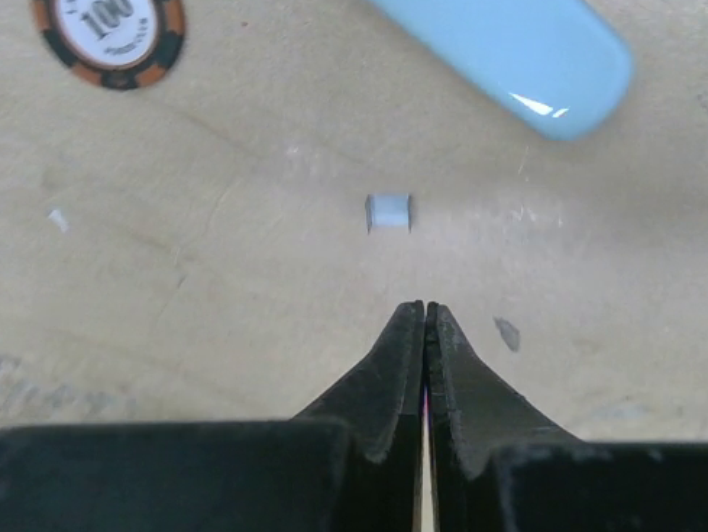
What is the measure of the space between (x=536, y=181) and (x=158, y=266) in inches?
4.81

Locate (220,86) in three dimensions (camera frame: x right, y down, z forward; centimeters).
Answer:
(-3.7, -5.0, 18.0)

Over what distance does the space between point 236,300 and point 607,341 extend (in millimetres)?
123

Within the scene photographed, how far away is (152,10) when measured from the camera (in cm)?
17.1

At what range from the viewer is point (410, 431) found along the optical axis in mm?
81

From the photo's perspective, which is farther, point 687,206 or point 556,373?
point 556,373

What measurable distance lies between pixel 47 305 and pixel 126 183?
57 mm

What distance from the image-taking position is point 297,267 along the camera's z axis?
204 millimetres

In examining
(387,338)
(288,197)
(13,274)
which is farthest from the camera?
(13,274)

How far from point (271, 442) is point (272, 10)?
15.5 centimetres

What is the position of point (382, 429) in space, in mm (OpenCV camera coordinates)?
(4, 21, 81)

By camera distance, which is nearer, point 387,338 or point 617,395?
point 387,338

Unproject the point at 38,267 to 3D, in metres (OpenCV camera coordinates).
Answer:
(-0.102, 0.000, 0.218)

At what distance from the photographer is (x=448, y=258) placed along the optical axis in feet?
0.638

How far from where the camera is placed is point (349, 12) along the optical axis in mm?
165

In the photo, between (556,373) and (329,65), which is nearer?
(329,65)

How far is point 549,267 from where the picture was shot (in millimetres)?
191

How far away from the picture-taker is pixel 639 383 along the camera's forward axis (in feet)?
0.675

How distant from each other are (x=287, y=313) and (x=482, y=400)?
128mm

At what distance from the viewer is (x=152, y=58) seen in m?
0.177

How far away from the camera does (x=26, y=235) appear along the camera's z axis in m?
0.212

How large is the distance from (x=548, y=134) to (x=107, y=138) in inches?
5.04

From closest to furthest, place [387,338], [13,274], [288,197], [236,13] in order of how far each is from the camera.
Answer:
[387,338] < [236,13] < [288,197] < [13,274]
